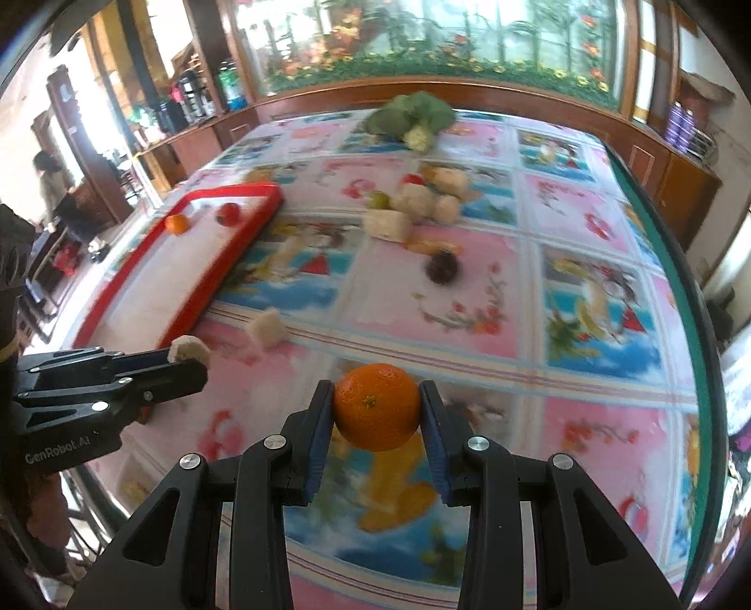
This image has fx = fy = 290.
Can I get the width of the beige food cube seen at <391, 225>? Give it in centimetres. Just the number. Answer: 2.7
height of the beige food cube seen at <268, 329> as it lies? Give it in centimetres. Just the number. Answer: 2.2
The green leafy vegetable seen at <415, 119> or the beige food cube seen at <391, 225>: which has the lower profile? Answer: beige food cube
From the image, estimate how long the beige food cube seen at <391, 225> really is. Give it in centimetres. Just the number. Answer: 4.3
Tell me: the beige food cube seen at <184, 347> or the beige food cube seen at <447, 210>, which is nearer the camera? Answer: beige food cube seen at <184, 347>
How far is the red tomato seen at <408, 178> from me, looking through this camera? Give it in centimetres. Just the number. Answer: 26.5
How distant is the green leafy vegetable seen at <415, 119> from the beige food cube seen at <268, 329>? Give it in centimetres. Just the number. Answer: 34.4
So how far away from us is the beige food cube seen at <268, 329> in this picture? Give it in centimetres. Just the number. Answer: 19.6
